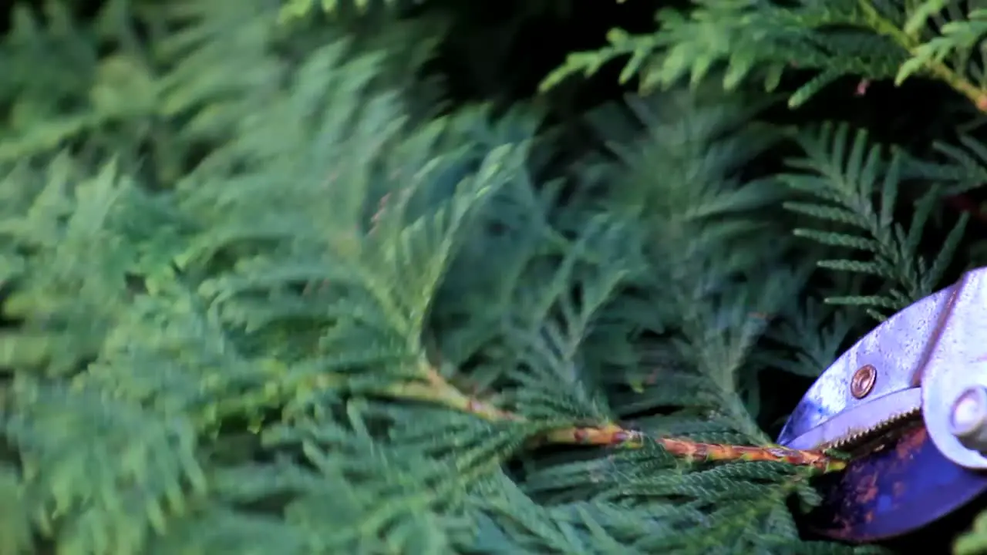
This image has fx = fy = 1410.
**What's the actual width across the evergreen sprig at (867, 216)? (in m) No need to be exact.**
0.04

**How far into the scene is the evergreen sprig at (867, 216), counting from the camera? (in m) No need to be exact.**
0.40

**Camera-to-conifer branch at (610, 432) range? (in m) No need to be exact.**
0.37

